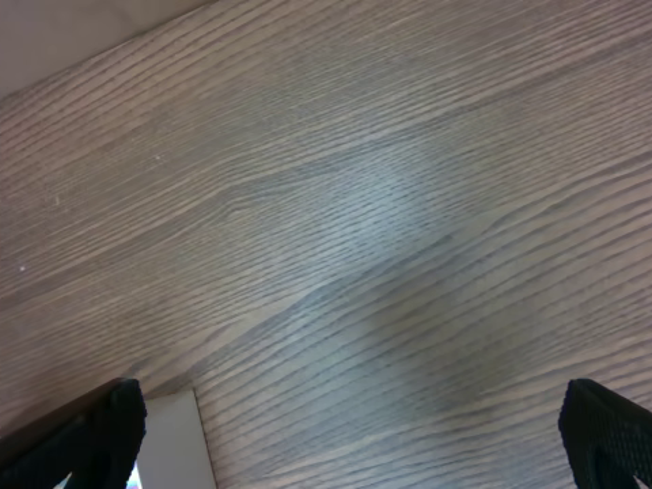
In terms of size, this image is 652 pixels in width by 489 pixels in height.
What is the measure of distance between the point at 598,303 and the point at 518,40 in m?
0.209

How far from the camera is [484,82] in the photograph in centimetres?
33.3

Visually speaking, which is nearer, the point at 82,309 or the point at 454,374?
the point at 454,374

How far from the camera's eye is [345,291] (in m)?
0.341

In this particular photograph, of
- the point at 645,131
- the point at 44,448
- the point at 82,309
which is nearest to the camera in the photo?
the point at 44,448

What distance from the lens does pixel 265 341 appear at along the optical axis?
0.349m

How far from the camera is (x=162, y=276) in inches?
14.29

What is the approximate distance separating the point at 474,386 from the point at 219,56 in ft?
1.083

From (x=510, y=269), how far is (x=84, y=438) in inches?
12.03

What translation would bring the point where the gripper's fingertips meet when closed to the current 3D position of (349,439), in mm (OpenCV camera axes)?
(15, 115, 242)

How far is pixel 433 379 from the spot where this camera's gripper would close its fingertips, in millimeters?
256

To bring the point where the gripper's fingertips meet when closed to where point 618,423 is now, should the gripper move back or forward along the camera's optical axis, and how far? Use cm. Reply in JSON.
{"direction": "back", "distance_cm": 2.3}

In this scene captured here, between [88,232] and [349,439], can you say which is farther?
[88,232]

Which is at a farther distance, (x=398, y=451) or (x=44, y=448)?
(x=398, y=451)

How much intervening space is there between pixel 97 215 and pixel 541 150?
359 mm

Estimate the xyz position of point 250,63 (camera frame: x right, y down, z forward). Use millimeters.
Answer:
(-61, -148, 360)

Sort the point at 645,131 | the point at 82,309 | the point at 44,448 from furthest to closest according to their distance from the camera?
the point at 82,309 → the point at 645,131 → the point at 44,448

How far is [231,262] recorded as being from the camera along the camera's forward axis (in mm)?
355

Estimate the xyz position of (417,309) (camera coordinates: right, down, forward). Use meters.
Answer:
(0.070, 0.049, 0.333)

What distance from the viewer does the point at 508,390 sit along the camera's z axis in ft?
1.054

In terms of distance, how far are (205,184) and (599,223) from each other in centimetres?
30.5

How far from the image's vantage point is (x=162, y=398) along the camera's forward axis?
356 mm

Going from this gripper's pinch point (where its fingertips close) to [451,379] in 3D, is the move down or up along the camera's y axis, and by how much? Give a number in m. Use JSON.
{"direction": "down", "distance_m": 0.067}

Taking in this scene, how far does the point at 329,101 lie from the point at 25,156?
26.5 centimetres

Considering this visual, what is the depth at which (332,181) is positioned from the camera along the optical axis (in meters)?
0.346

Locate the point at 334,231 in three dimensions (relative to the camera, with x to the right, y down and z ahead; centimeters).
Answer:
(0.7, -1.0, 34.4)

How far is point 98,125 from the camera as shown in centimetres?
37.6
